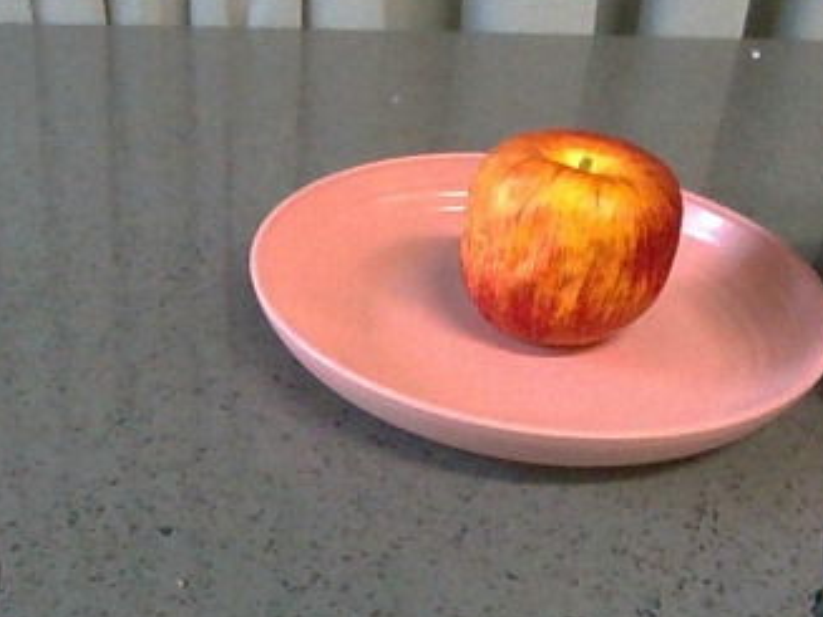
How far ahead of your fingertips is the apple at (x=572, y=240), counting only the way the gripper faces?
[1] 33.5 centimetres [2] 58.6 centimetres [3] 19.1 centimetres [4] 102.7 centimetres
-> 3
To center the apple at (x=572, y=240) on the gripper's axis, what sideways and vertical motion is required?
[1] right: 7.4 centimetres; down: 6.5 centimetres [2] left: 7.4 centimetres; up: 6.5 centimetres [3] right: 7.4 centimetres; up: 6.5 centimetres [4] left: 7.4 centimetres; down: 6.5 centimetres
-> 1
